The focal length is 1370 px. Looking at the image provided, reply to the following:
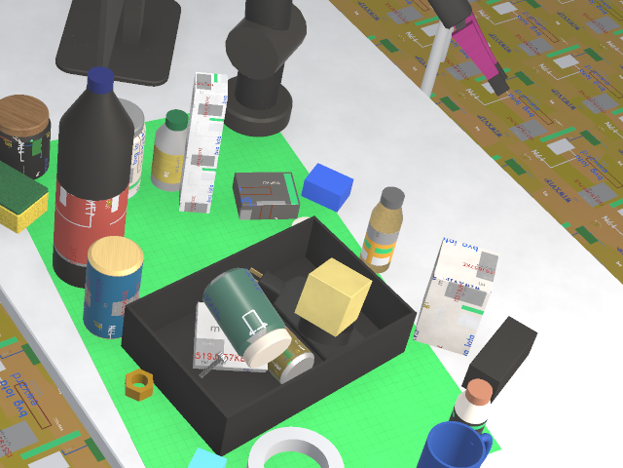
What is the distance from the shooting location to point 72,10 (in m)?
2.134

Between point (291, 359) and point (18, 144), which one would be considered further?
point (18, 144)

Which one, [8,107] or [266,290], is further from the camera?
[8,107]

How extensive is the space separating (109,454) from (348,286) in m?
0.347

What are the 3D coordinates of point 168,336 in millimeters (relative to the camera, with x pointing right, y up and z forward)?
(-177, -128, 1706)

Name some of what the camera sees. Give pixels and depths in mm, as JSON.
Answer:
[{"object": "nut", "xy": [138, 378], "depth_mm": 1645}, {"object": "box", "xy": [456, 296], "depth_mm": 1704}]

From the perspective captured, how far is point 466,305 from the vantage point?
5.607 feet

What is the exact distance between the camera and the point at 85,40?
82.11 inches

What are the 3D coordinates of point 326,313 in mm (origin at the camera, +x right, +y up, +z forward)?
(18, -97, 1672)

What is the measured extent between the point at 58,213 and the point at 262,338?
0.305m

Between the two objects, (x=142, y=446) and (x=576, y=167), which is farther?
(x=576, y=167)

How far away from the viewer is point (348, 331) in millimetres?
1704

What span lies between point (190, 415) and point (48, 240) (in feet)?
1.116

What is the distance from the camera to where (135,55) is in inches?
81.92

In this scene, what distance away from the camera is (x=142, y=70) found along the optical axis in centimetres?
205.7

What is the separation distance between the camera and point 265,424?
1617mm

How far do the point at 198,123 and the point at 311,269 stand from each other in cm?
24.8

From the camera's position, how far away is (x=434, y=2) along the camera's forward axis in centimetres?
175.9
